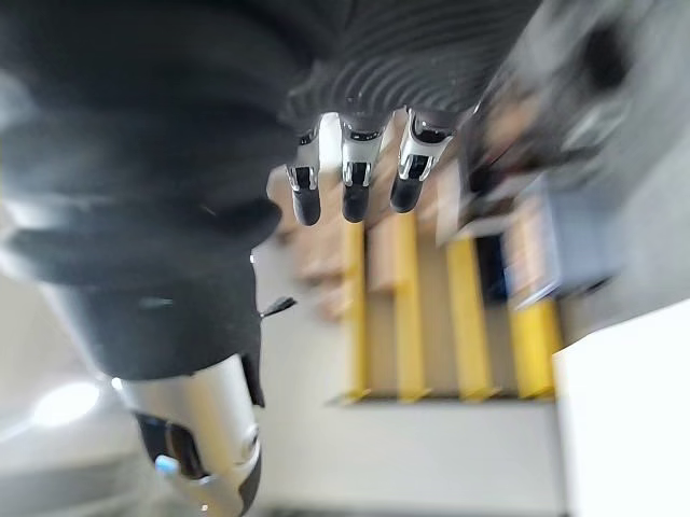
How far into the scene is the spot at pixel (x=116, y=170), counting from the camera, in cm? Reply in plain English.
I'd say 5 centimeters.

Which is farther out, the spot at pixel (x=224, y=421) or the spot at pixel (x=201, y=68)? Reply in plain English.
The spot at pixel (x=224, y=421) is deeper.

If I'm looking through this camera, how far away is the spot at pixel (x=98, y=212), in cm? Reply in plain English.
About 5 centimeters.

Estimate the real-world distance between the spot at pixel (x=304, y=170) and the spot at pixel (x=224, y=421). (in cm) Reply in plain English.
Approximately 10 centimeters.

I'm trying to figure out if the spot at pixel (x=355, y=49) or the spot at pixel (x=304, y=170) is closer to the camera. Which? Reply in plain English.
That would be the spot at pixel (x=355, y=49).

